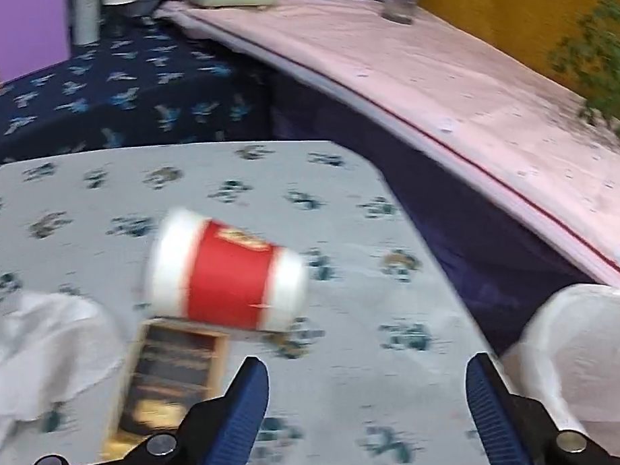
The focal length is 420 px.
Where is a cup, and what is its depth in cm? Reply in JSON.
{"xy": [226, 280], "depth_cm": 22.4}
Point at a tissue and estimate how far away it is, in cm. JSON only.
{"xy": [40, 355], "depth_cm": 17.5}
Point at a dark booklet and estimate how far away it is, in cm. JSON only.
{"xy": [168, 389], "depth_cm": 20.2}
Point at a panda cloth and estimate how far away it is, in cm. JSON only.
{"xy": [377, 422], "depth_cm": 23.2}
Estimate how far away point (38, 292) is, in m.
0.229
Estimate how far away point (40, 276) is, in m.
0.238
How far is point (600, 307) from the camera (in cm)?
37.0
